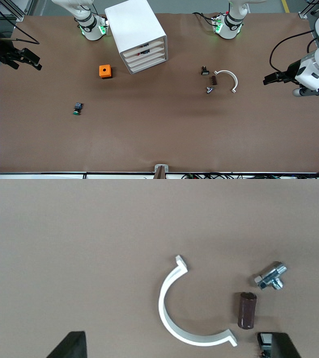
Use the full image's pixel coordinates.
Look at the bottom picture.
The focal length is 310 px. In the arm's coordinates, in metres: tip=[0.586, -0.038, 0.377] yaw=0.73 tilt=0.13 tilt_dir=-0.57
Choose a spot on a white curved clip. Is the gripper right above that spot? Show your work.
White curved clip: pixel (171, 324)
Spot straight below the gripper: (184, 222)
Gap right in the image ≈ -0.031 m
Gap up in the image ≈ -0.190 m
Image right, in the arm's axes = (cos(yaw), sin(yaw)) = (cos(0.73), sin(0.73)) = (0.745, 0.667)
Image up, in the arm's axes = (-sin(yaw), cos(yaw)) = (-0.667, 0.745)
Move = gap right · image right + gap up · image up = -0.031 · (0.745, 0.667) + (-0.190) · (-0.667, 0.745) = (0.104, -0.162) m
Target = tip + move = (0.586, -0.038) + (0.104, -0.162) = (0.690, -0.200) m
Length of the move = √(0.104² + (-0.162)²) = 0.193 m
Lined up (within 0.02 m)? 0.193 ≥ 0.02, so no
